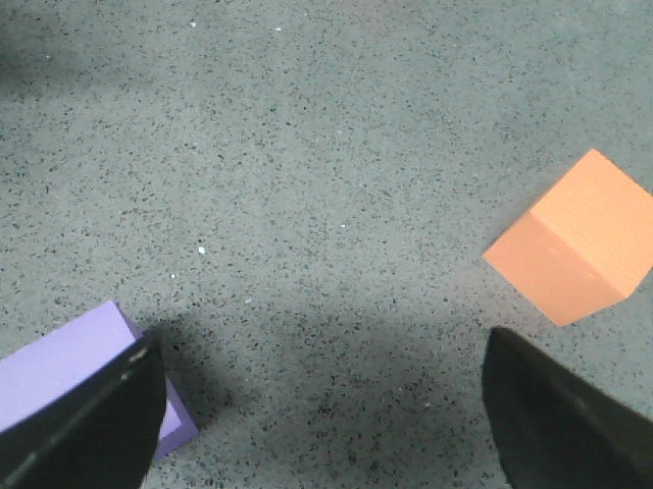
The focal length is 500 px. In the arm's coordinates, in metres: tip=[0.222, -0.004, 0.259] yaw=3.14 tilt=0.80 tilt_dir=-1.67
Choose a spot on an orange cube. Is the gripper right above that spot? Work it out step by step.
Orange cube: at (576, 239)
Where the gripper would land: (309, 423)
Error right in the image ≈ 0.129 m
Error up in the image ≈ 0.078 m
Image right, in the arm's axes = (cos(yaw), sin(yaw)) = (cos(3.14), sin(3.14)) = (-1.000, 0.002)
Image up, in the arm's axes = (-sin(yaw), cos(yaw)) = (-0.002, -1.000)
Move = error right × image right + error up × image up = 0.129 × (-1.000, 0.002) + 0.078 × (-0.002, -1.000) = (-0.129, -0.078) m
New position = tip + move = (0.222, -0.004) + (-0.129, -0.078) = (0.093, -0.082) m
Distance to move = √((-0.129)² + (-0.078)²) = 0.151 m
Lined up (within 0.02 m)? 0.151 ≥ 0.02, so no
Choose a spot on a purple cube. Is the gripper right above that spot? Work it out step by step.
Purple cube: at (61, 378)
Where the gripper would land: (309, 423)
Error right in the image ≈ -0.097 m
Error up in the image ≈ 0.013 m
Image right, in the arm's axes = (cos(yaw), sin(yaw)) = (cos(3.14), sin(3.14)) = (-1.000, 0.002)
Image up, in the arm's axes = (-sin(yaw), cos(yaw)) = (-0.002, -1.000)
Move = error right × image right + error up × image up = -0.097 × (-1.000, 0.002) + 0.013 × (-0.002, -1.000) = (0.097, -0.013) m
New position = tip + move = (0.222, -0.004) + (0.097, -0.013) = (0.319, -0.017) m
Distance to move = √(0.097² + (-0.013)²) = 0.098 m
Lined up (within 0.02 m)? 0.098 ≥ 0.02, so no
